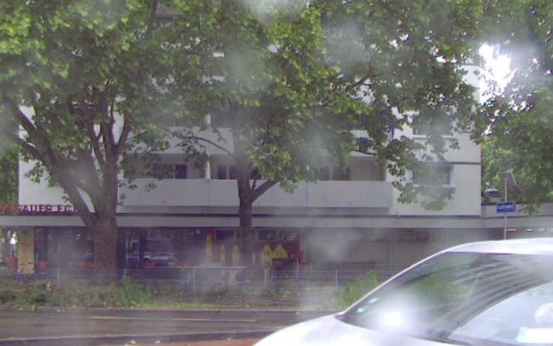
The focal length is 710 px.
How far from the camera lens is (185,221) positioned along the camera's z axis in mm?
36878

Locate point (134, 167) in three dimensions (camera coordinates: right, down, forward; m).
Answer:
(-8.05, -0.29, 39.45)

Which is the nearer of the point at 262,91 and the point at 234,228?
the point at 262,91

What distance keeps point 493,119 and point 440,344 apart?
89.1 feet

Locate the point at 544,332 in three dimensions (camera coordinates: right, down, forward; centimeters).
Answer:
(121, 70, 330)

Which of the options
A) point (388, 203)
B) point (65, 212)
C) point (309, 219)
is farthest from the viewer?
point (388, 203)

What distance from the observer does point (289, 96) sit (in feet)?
75.5

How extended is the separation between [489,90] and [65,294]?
23.5m

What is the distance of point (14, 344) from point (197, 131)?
96.3 ft

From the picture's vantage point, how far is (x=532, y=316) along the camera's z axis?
3.63 metres

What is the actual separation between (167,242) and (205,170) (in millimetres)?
7806

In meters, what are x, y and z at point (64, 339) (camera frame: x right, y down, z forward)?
(-3.23, 2.42, 10.32)

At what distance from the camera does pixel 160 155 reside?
131 feet

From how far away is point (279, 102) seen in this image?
74.1ft

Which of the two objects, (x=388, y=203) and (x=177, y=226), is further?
(x=177, y=226)

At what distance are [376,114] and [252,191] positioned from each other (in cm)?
707

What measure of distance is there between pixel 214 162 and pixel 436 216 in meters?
12.6

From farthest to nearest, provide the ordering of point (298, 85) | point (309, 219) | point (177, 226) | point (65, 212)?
point (177, 226)
point (309, 219)
point (65, 212)
point (298, 85)

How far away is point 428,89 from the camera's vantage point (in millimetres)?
30112

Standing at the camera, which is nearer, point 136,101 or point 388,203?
point 136,101

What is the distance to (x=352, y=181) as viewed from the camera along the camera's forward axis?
132 ft

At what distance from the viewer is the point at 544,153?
109ft

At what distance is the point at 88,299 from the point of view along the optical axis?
18917 mm
